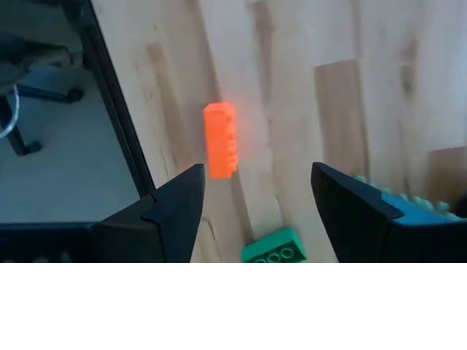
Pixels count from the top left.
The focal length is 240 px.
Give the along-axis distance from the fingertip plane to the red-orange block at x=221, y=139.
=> 0.095 metres
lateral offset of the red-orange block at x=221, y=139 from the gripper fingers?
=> 0.025 metres to the left
